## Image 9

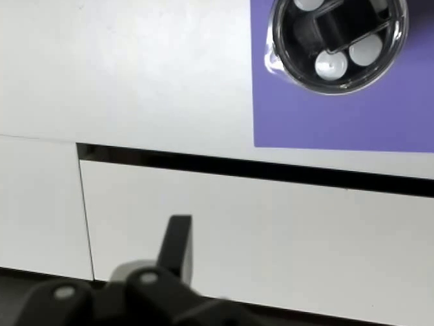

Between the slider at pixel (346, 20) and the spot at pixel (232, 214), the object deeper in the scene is the spot at pixel (232, 214).
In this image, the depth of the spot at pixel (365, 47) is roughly 30.5 cm.
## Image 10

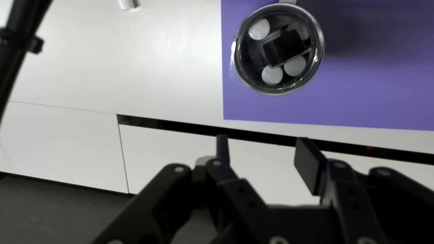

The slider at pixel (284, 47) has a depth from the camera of 23.6 cm.
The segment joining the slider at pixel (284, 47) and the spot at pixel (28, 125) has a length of 49.0 cm.
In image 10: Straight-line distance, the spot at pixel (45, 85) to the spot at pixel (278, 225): 47.9 cm.
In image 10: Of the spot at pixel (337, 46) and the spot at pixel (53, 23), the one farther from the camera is the spot at pixel (53, 23).
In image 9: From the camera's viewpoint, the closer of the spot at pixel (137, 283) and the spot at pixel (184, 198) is the spot at pixel (137, 283).
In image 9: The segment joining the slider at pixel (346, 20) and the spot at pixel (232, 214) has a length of 24.5 cm.
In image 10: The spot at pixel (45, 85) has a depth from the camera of 42.6 cm.
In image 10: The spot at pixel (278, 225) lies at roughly 7.6 cm from the camera.
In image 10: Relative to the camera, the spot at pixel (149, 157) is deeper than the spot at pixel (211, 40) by 11.0 cm.
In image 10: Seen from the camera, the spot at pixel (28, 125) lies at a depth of 47.2 cm.
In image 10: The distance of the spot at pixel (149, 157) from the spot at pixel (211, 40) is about 23.8 cm.
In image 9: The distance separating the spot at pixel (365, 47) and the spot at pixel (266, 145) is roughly 15.9 cm.
